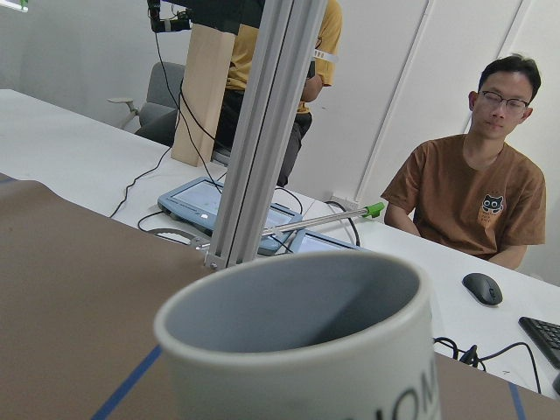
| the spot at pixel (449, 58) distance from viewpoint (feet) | 6.9 |
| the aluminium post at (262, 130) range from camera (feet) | 1.6 |
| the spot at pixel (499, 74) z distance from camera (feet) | 4.3 |
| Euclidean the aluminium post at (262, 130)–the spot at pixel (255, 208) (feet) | 0.3 |
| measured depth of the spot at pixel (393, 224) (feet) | 4.8 |
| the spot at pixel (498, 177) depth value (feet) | 4.6 |
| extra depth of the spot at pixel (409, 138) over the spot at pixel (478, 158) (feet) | 2.9 |
